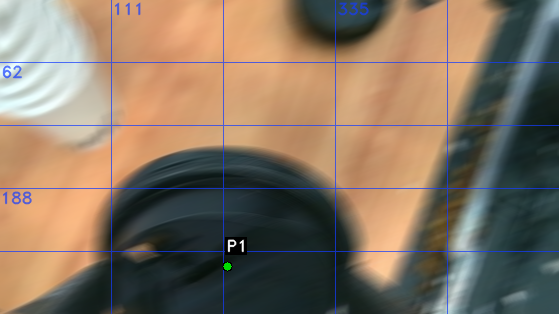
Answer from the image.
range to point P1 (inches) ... 5.3
